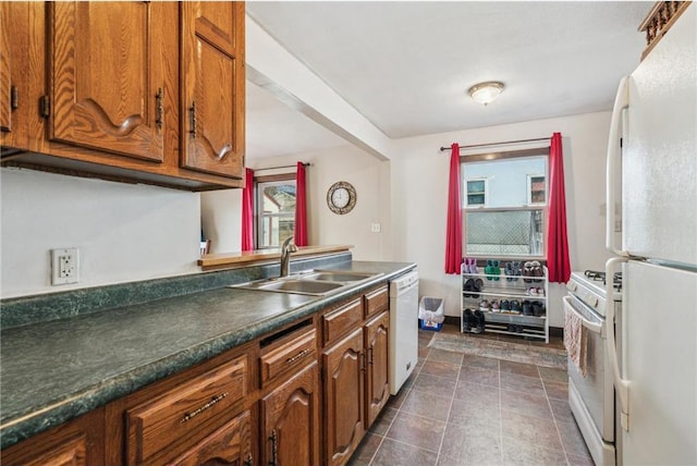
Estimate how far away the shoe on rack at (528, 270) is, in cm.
359.5
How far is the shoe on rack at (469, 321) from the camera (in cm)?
379.3
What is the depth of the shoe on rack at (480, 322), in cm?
374.6
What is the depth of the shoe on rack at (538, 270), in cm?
354.1
